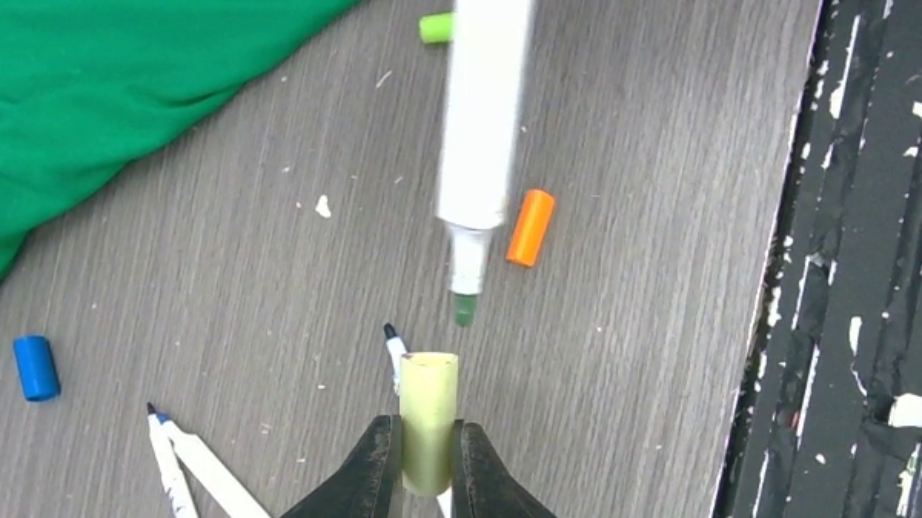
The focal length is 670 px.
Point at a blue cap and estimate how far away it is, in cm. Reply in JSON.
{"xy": [34, 358], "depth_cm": 32.6}
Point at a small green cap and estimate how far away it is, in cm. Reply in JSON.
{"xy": [437, 23], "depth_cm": 28.5}
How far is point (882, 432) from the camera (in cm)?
24.5
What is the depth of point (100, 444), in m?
0.328
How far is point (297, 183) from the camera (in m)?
0.311
